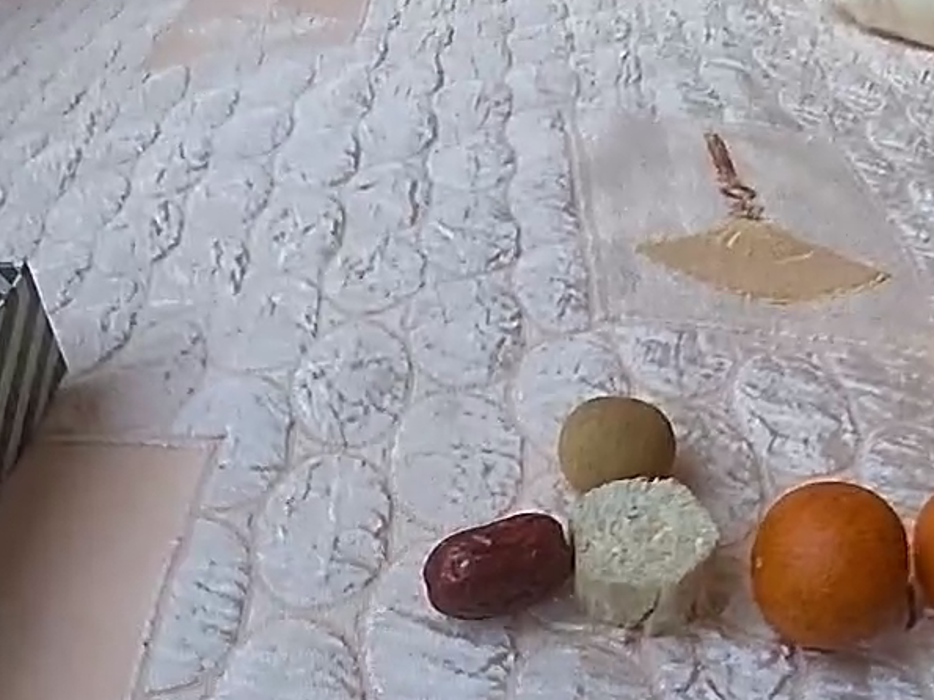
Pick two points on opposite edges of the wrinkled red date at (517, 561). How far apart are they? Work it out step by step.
Actual size ≈ 2.9 cm
Opposite edges: (428, 591), (569, 545)
Apparent size = √((569 - 428)² + (591 - 545)²) = 148 px
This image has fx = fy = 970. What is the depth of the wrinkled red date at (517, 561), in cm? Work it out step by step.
Depth = focal length · actual size / apparent size = 970 · 2.9 / 148 = 19.0 cm
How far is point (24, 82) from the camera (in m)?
0.384
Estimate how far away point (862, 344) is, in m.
0.255
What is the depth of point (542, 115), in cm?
34.1
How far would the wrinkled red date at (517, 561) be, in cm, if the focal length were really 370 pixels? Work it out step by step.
Depth = focal length · actual size / apparent size = 370 · 2.9 / 148 = 7.2 cm
